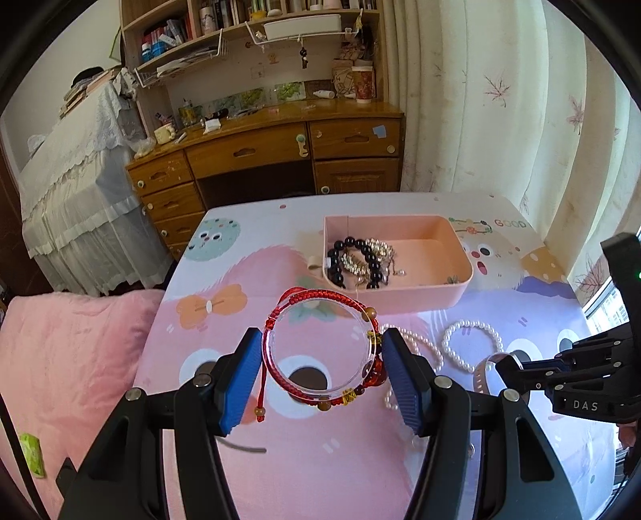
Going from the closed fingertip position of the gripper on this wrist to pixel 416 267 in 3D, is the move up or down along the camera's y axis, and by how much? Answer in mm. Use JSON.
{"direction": "up", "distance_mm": 40}

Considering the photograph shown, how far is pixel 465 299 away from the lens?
269mm

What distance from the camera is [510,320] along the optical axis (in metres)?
0.236

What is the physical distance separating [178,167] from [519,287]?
111.5 centimetres

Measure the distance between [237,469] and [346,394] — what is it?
0.170 m

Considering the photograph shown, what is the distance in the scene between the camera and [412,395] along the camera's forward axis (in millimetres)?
69

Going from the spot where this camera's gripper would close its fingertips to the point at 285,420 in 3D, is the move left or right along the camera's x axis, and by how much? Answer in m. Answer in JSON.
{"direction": "left", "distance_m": 0.032}

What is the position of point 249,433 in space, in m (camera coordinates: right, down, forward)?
(-0.067, 0.158, 0.195)

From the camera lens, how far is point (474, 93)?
0.299m

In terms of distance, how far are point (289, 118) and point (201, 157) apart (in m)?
0.375

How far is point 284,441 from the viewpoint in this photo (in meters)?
0.189

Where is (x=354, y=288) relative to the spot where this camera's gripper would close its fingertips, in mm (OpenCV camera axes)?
(43, -15, 166)

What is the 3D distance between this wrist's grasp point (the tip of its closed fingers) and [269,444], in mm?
147

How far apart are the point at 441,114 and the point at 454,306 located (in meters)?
0.481

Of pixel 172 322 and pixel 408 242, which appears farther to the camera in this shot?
pixel 408 242

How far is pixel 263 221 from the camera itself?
0.421 metres

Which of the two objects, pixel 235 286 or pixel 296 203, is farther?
pixel 296 203

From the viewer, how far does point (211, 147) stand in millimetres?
778

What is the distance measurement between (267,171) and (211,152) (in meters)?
0.234

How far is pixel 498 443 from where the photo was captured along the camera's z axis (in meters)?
0.046

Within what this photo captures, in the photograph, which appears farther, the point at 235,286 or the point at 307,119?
the point at 307,119

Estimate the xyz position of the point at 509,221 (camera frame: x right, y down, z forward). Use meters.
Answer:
(0.363, -0.095, 0.360)

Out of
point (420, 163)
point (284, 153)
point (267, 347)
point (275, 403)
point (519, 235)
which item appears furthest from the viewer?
point (284, 153)

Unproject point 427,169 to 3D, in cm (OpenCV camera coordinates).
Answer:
(33.1, -31.3, 65.7)

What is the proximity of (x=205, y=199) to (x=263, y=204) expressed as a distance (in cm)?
66.0

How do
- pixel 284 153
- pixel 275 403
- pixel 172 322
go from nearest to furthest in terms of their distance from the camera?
pixel 275 403, pixel 172 322, pixel 284 153

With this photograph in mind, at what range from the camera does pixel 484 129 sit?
33.9 cm
